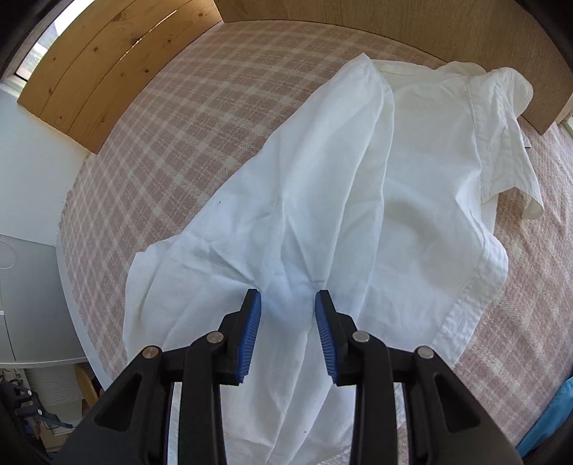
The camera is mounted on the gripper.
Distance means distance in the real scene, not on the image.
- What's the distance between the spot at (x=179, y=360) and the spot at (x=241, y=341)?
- 3 cm
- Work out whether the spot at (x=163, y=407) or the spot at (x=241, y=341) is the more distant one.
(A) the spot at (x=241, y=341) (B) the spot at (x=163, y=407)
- A
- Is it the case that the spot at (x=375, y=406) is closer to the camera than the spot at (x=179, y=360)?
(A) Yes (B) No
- A
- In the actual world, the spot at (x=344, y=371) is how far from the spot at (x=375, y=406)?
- 2 cm
